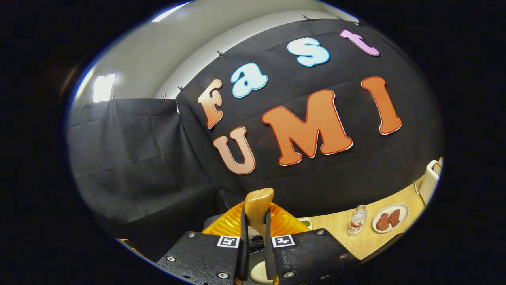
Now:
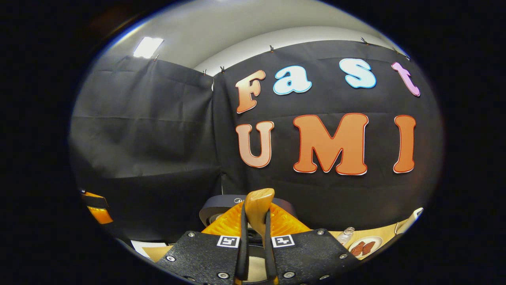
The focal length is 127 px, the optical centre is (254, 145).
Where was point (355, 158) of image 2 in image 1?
[336, 135]
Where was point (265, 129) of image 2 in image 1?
[239, 136]
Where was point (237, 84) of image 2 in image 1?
[199, 100]
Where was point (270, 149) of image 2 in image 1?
[251, 153]
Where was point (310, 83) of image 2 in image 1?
[265, 76]
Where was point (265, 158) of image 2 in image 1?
[250, 162]
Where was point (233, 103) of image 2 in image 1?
[202, 119]
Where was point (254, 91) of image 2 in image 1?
[216, 102]
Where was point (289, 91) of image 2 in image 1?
[249, 91]
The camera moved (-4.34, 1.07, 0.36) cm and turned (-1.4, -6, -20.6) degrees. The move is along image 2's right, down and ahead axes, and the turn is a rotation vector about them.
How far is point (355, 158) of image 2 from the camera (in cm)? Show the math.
Same point in image 1: (336, 135)
Lens distortion: too large to triangulate
Estimated depth ≈ 42.4 cm
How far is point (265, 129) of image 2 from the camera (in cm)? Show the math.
Same point in image 1: (239, 136)
Lens distortion: small
Corrected for the turn = (239, 136) rotated by (1.4, 6, 20.6) degrees = (257, 131)
Disparity in x = 257 - 265 = -8 px, too small to triangulate
Estimated depth ≈ 70.9 cm
